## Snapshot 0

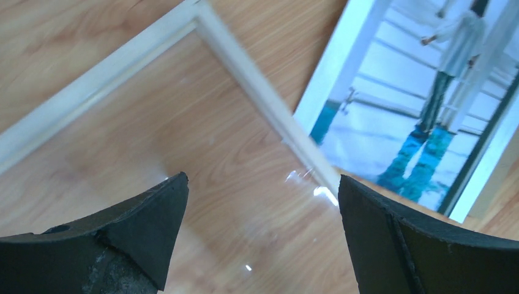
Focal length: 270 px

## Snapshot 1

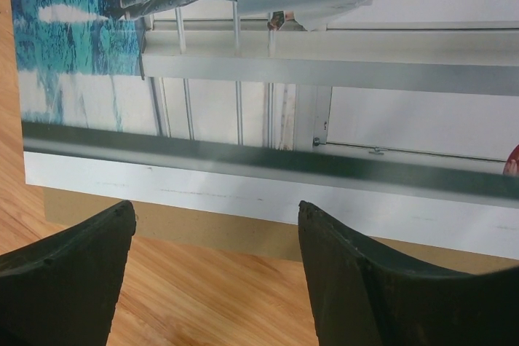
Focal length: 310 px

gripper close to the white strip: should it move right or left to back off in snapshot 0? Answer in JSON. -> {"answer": "right"}
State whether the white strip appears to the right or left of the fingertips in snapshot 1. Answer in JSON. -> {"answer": "right"}
